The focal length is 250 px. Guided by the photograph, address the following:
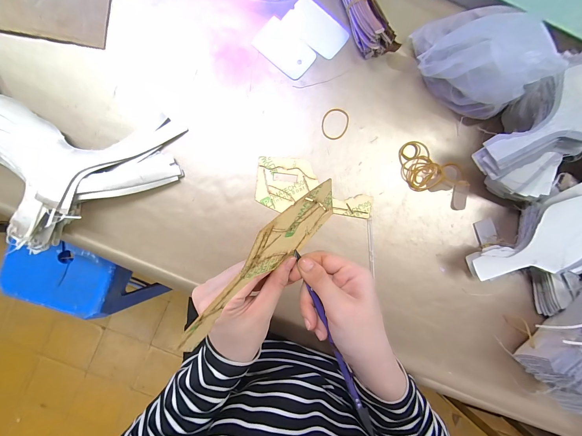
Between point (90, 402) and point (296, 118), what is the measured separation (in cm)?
146.8

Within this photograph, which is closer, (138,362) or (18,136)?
(18,136)

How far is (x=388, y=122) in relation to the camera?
0.363m

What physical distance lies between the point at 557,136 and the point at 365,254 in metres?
0.257

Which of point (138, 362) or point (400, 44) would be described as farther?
point (138, 362)

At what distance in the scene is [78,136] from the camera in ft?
1.126

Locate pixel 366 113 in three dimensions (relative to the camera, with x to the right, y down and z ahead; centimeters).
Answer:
(10.9, -15.1, 36.0)

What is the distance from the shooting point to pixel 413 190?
0.363 m

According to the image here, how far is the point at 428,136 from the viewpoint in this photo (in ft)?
1.201

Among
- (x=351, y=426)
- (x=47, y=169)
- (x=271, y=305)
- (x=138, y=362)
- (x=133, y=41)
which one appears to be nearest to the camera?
(x=271, y=305)

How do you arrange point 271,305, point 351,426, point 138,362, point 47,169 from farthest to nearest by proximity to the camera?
point 138,362
point 47,169
point 351,426
point 271,305

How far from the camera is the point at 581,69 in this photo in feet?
0.911

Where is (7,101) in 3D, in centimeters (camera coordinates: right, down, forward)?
(-36.6, -15.0, 32.3)

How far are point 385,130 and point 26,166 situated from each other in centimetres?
47.6

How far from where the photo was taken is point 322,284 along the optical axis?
221 mm

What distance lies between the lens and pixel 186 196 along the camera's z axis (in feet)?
1.171

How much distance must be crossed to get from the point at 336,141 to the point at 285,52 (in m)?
0.144

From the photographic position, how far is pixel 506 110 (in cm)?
35.9

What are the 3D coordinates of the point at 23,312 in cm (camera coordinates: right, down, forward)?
(-110.7, 39.1, 103.4)

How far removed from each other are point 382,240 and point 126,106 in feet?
1.345

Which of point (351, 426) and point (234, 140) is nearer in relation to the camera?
point (351, 426)

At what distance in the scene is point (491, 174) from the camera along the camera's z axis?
32.0cm

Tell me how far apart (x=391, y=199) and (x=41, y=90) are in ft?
1.674
